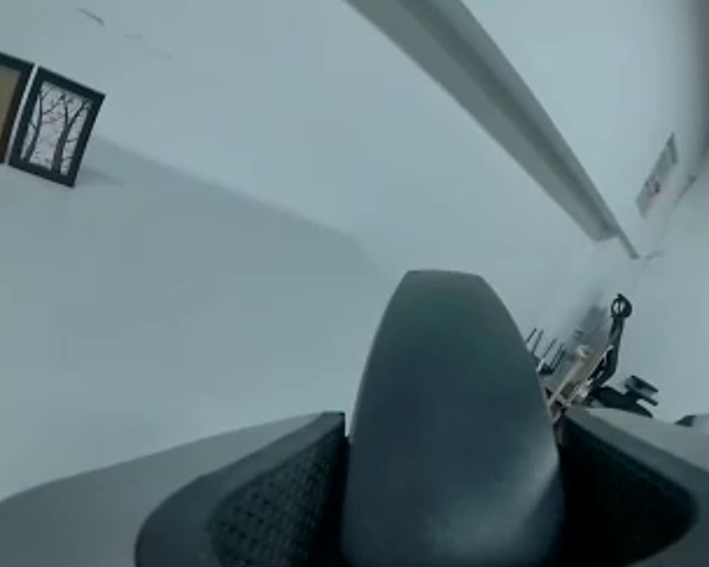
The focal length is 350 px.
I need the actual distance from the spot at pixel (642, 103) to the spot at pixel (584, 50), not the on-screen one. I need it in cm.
Roughly 64.1 cm.
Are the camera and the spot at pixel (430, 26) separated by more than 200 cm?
No.
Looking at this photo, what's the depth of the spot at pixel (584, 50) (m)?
Roughly 0.883 m.
